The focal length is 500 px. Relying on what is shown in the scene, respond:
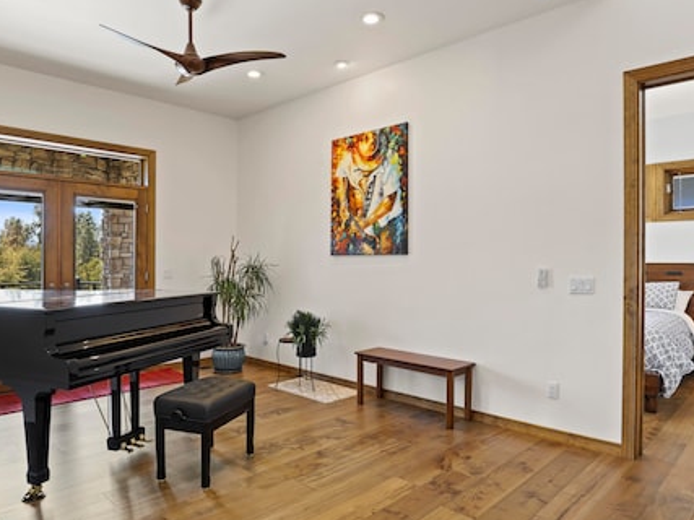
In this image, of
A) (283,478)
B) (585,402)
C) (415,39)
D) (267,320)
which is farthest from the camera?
(267,320)

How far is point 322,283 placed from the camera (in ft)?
17.6

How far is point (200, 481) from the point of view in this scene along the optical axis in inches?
109

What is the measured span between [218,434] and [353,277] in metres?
2.08

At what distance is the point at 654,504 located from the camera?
257 centimetres

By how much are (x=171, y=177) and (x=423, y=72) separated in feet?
10.4

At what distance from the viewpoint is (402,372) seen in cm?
451

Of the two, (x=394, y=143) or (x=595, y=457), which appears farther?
(x=394, y=143)

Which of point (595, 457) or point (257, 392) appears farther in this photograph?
point (257, 392)

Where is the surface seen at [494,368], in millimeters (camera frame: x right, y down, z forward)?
(1161, 853, 3898)

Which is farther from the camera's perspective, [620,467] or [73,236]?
[73,236]

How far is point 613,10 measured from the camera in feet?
11.0

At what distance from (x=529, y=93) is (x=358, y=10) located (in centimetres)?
139

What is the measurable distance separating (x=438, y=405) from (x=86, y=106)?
457 cm

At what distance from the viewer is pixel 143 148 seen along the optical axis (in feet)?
18.5

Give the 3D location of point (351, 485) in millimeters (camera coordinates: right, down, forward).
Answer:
(27, 1274, 2779)

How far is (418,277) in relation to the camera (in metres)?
4.45

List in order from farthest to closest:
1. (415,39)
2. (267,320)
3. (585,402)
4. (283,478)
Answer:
(267,320) > (415,39) > (585,402) > (283,478)

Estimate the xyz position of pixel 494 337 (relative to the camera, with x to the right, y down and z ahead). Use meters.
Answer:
(1.16, 0.61, 3.90)

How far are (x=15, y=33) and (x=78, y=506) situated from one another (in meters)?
3.60

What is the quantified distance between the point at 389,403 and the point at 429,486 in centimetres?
168

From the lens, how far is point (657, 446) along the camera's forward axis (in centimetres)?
340

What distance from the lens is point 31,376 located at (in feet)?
7.93
